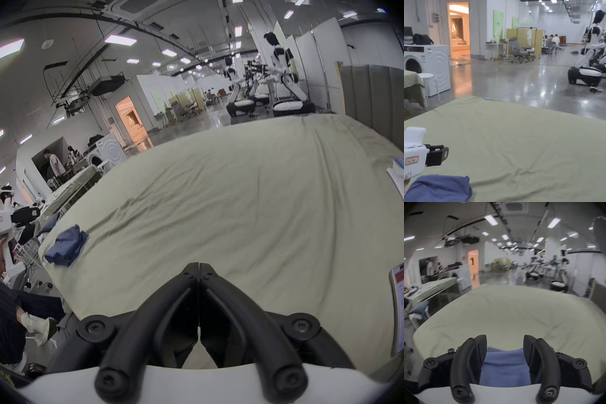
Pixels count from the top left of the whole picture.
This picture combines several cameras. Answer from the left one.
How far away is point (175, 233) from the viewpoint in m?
0.320

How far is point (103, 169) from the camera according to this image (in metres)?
2.177

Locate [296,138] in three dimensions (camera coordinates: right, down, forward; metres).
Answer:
(0.375, -0.249, 0.481)

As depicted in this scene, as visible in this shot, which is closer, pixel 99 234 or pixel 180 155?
pixel 99 234

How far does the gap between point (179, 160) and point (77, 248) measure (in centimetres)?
55.4

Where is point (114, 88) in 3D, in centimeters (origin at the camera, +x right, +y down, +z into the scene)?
(-416.3, -549.2, 495.0)

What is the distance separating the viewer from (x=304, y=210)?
24.8 centimetres

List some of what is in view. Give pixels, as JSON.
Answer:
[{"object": "shirt", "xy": [66, 245]}]

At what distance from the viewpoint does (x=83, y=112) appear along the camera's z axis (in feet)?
16.471

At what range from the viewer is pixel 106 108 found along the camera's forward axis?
582.3 centimetres

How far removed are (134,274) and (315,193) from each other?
0.417m

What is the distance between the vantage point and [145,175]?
67.3 cm

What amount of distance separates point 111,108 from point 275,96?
25.455ft

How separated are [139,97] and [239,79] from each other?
535.2 cm

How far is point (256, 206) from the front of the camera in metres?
0.299

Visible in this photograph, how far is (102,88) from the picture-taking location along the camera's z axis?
4313mm

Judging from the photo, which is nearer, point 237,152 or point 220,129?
point 237,152

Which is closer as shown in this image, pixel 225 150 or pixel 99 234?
pixel 99 234
